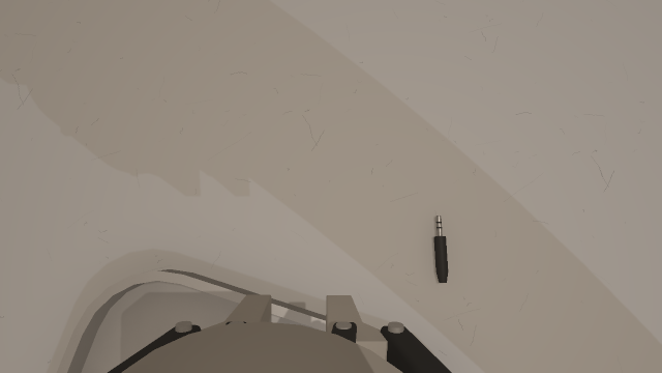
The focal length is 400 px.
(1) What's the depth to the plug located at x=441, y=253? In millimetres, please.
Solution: Around 261 millimeters
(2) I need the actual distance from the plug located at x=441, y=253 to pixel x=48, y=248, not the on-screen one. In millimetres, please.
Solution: Around 258 millimeters
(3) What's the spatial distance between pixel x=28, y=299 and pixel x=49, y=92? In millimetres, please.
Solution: Around 140 millimeters
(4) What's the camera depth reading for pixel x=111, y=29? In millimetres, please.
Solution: Around 288 millimeters
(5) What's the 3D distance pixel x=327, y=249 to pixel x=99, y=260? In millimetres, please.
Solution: Around 149 millimeters
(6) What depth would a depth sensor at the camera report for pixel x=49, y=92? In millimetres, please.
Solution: Around 279 millimeters
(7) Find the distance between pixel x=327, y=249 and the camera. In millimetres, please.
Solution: Around 267 millimeters
